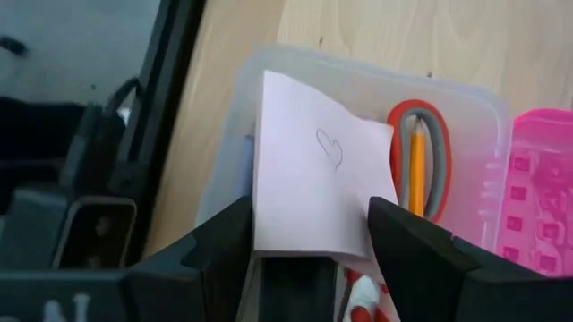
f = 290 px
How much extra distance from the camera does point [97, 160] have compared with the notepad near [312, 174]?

2.4 centimetres

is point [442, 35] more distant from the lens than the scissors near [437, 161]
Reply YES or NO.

YES

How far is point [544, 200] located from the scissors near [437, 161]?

7.2 centimetres

